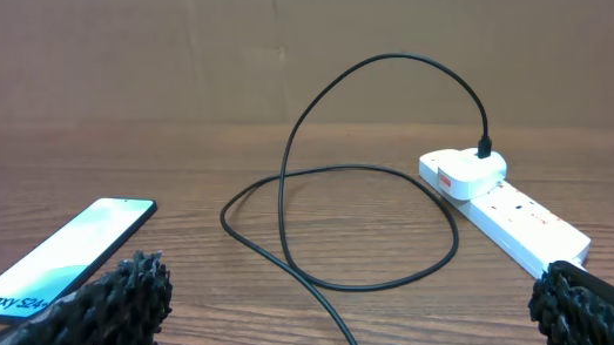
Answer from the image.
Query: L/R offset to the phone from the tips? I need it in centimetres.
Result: Left: 27.3 centimetres.
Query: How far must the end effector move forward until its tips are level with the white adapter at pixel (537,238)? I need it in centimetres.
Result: 19.4 centimetres.
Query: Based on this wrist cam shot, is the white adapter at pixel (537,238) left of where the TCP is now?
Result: No.
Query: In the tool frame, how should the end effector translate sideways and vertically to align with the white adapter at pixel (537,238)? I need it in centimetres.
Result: Right: 15.3 centimetres, down: 14.5 centimetres.
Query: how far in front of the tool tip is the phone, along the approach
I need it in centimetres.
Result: 19.0 centimetres.
